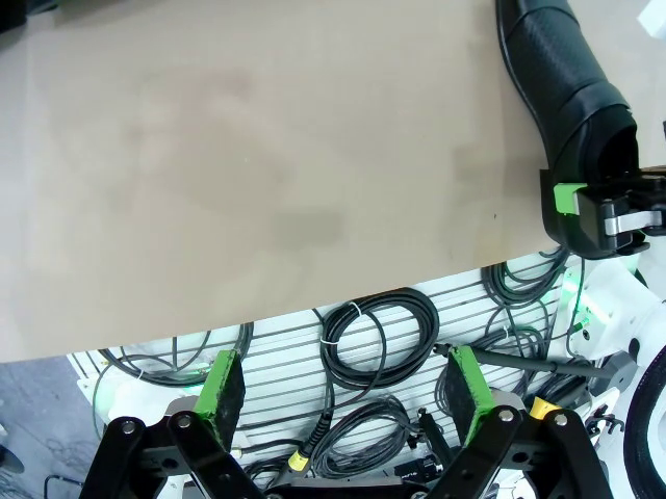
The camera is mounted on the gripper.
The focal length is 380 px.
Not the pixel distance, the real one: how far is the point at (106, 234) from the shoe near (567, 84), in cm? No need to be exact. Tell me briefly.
The 3D distance between the point at (106, 234) and the shoe near (567, 84) comes to 38 cm.
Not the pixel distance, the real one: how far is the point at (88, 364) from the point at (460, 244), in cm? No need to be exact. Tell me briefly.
The 3D distance between the point at (88, 364) and the point at (460, 244) comes to 54 cm.
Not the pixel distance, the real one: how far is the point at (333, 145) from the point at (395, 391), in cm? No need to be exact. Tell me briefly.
The 3D distance between the point at (333, 145) and the point at (395, 391) comes to 47 cm.
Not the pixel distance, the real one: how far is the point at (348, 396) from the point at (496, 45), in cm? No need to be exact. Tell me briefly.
The 3D distance between the point at (348, 396) and the point at (496, 45) comes to 53 cm.
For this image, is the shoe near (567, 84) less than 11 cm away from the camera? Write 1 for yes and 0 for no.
0
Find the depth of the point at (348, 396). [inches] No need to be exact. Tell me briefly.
The distance from the camera to the point at (348, 396) is 23 in.
